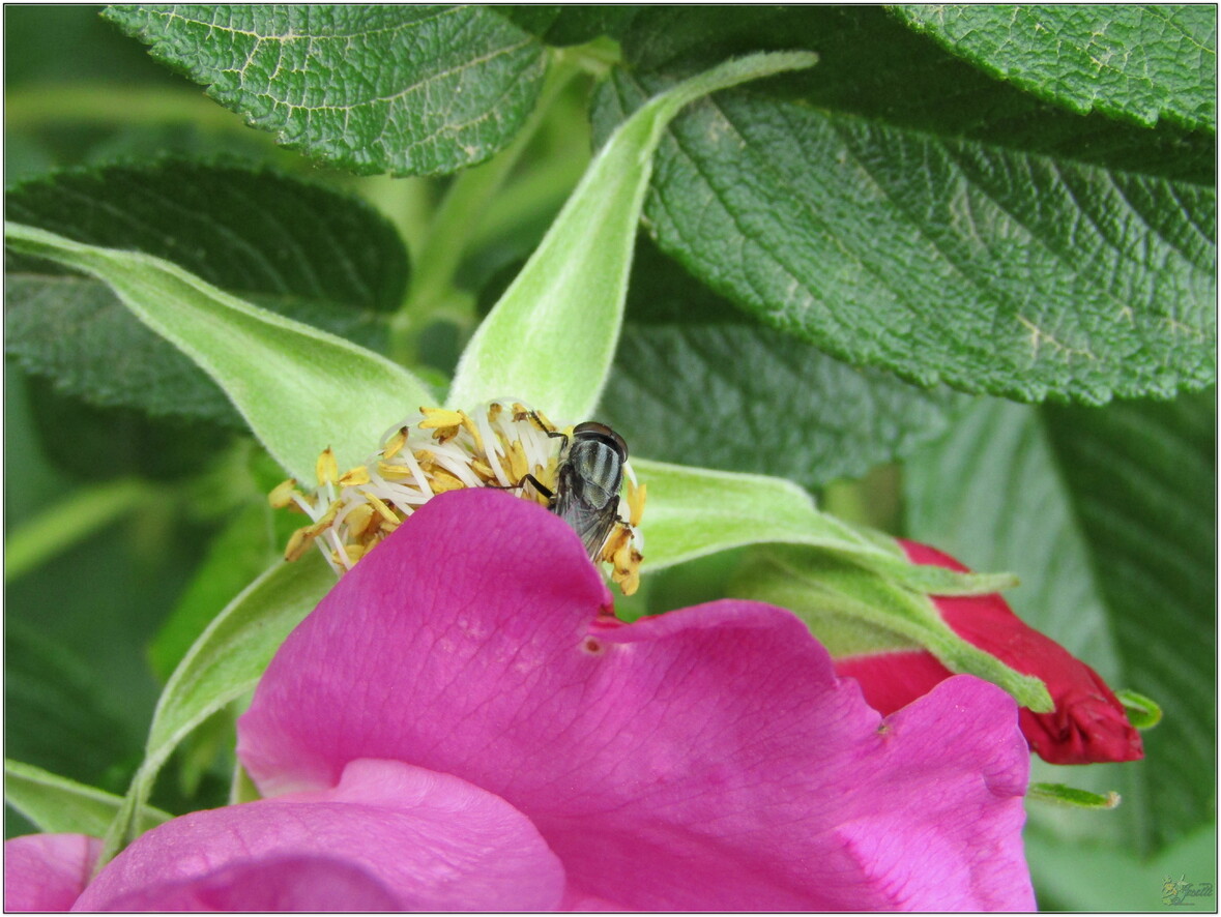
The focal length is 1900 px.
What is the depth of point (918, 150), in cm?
12.9
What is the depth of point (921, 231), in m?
0.13
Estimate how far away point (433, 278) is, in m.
0.15
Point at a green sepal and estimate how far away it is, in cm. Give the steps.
Location: (586, 267)
Endpoints: (469, 407), (755, 55)
Size in pixels = √((755 − 469)² + (407 − 55)²) = 454 px
Real size ≈ 2.9 cm
Depth = focal length × real size / size in pixels = 1900 × 2.9 / 454 = 12.1 cm
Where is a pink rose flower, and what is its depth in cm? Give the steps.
Location: (571, 761)
Endpoints: (13, 841), (1024, 768)
Size in pixels = √((1024 − 13)² + (841 − 768)²) = 1014 px
Real size ≈ 5.3 cm
Depth = focal length × real size / size in pixels = 1900 × 5.3 / 1014 = 9.9 cm
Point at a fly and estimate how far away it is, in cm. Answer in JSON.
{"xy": [588, 483], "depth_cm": 11.3}
